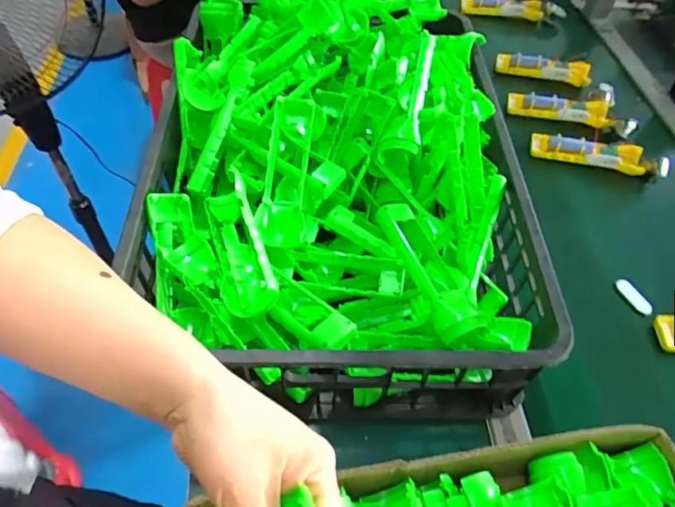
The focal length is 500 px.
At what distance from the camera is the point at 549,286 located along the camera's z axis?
0.455 meters

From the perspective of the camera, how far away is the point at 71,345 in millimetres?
278

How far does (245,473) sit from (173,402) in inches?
2.18

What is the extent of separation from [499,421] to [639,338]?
228 millimetres

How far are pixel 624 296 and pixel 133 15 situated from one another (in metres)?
1.230

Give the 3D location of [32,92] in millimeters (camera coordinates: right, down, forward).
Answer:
(-514, -271, 837)

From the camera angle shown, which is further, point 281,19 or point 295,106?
point 281,19

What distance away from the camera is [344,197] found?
567mm

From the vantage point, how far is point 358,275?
0.537 m

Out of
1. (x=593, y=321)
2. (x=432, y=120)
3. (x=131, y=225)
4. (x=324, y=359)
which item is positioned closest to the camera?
(x=324, y=359)

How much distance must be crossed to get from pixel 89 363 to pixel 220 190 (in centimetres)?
37.4

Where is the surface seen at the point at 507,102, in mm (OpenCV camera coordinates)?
(276, -245, 808)

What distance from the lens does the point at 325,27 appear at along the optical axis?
1.898 feet

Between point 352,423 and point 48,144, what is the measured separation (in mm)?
789

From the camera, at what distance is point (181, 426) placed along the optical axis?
257mm

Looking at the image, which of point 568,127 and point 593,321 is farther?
point 568,127

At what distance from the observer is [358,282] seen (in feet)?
1.767

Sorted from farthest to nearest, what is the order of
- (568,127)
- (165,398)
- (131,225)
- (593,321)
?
(568,127)
(593,321)
(131,225)
(165,398)

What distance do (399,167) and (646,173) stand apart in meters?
0.396

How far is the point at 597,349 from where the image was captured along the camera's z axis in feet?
2.061

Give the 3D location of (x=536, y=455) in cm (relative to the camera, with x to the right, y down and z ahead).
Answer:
(17.4, 17.6, 43.3)

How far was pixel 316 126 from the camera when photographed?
554 mm

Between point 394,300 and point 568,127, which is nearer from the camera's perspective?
point 394,300
